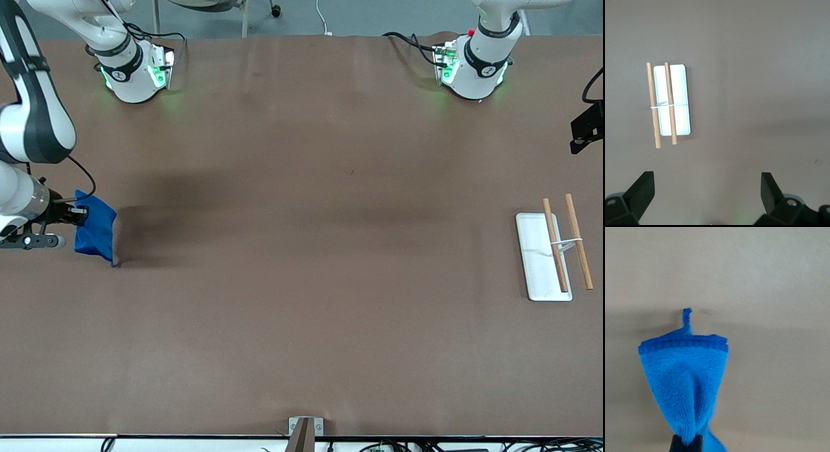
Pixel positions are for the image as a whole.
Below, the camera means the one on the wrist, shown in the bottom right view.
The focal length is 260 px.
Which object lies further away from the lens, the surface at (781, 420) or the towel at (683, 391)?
the surface at (781, 420)

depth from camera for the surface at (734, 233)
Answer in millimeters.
286 millimeters

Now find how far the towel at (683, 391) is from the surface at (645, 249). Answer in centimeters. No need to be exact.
20 centimeters

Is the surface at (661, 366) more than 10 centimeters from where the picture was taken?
yes

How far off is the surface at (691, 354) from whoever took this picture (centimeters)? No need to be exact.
15 centimeters

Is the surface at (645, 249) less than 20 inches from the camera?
yes

